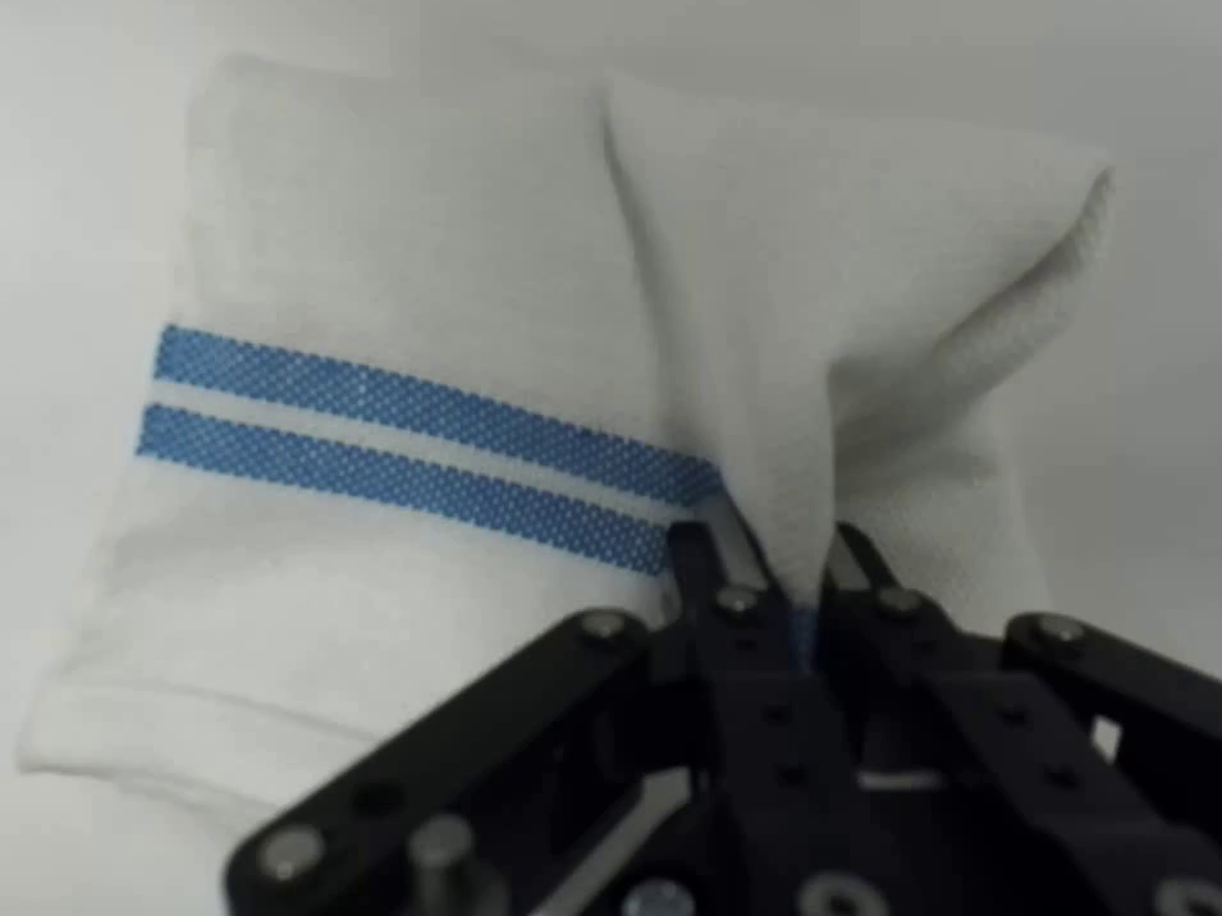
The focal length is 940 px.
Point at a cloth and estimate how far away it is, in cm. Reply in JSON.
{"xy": [563, 310], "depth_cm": 17.9}
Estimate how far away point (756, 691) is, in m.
0.103
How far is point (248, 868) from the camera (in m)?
0.082
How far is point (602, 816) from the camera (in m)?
0.121
